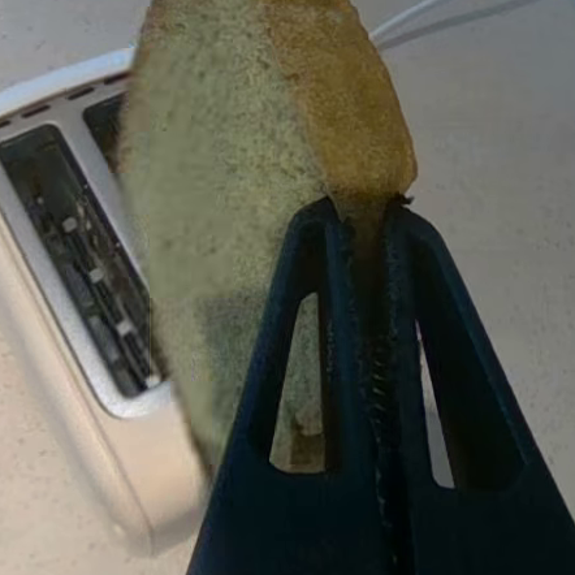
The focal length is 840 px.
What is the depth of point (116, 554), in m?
0.480
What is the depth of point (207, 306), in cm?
16.1
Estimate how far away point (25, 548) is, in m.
0.472
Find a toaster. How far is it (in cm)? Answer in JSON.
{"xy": [55, 281], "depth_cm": 36.2}
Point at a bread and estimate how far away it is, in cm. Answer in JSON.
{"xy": [255, 125], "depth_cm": 11.9}
